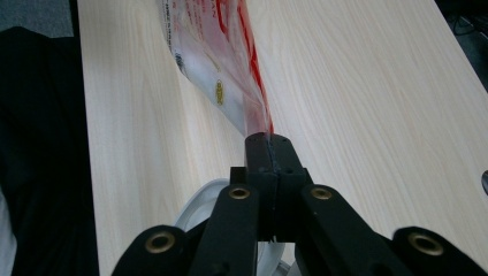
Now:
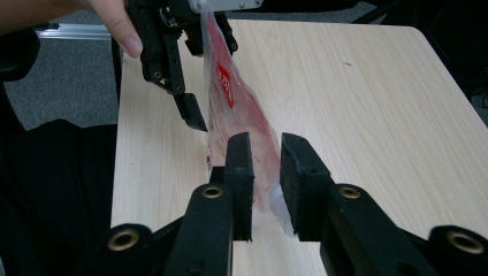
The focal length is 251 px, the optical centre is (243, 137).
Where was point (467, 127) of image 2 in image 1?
[428, 20]
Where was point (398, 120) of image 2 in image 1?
[363, 13]
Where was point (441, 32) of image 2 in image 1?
out of view
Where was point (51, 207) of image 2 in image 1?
[24, 107]
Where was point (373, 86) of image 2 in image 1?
out of view
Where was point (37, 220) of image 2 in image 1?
[12, 117]
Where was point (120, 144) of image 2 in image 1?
[84, 36]
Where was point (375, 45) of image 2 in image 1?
out of view
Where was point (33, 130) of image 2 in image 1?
out of view
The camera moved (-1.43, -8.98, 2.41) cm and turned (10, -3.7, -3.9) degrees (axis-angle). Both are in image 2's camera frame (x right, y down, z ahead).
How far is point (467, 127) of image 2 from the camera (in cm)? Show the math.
Same point in image 1: (428, 20)
Lens distortion: small
With the camera's turn undone = (428, 20) rotated by (-10, 3.7, 3.9) degrees = (448, 78)
Parallax in y = 78 - 127 = -49 px
Pixels from centre = 78 - 137 = -59 px
Depth = (focal length * move down - pixels from centre * move ahead) / parallax = (251 * (-8.98) - (-59) * 2.41) / (-49) = (-2253.98 - (-142.19)) / (-49) = -2111.79 / (-49) = 43.1 cm
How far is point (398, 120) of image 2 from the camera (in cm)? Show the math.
Same point in image 1: (363, 13)
Lens distortion: small
With the camera's turn undone = (363, 13) rotated by (-10, 3.7, 3.9) degrees = (381, 69)
Parallax in y = 69 - 120 = -51 px
Pixels from centre = 69 - 137 = -68 px
Depth = (focal length * move down - pixels from centre * move ahead) / parallax = (251 * (-8.98) - (-68) * 2.41) / (-51) = (-2253.98 - (-163.88)) / (-51) = -2090.1 / (-51) = 41.0 cm
